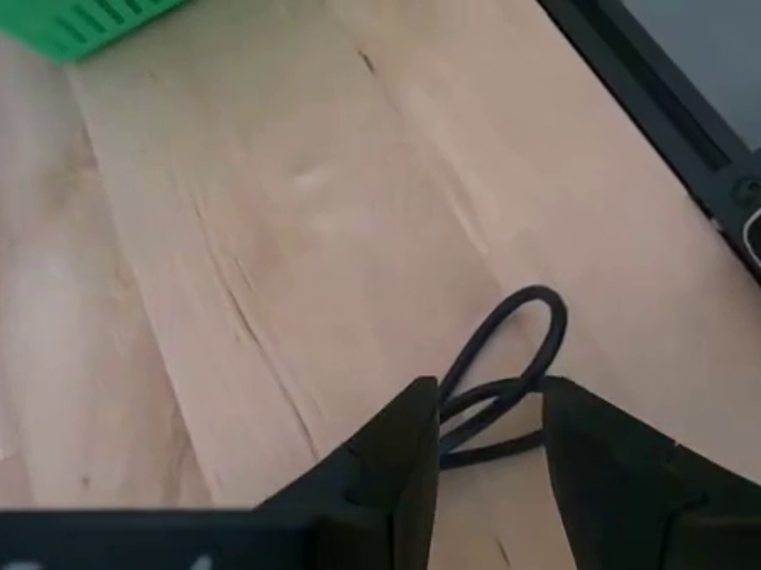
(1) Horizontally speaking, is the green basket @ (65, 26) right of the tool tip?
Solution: No
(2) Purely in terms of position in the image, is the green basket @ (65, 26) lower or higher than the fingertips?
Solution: Higher
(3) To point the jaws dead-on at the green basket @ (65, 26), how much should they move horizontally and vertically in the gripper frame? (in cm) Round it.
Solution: Left by 13 cm; up by 8 cm
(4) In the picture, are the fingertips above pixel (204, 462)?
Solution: Yes
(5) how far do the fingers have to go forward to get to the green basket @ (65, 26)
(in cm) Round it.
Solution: 10 cm
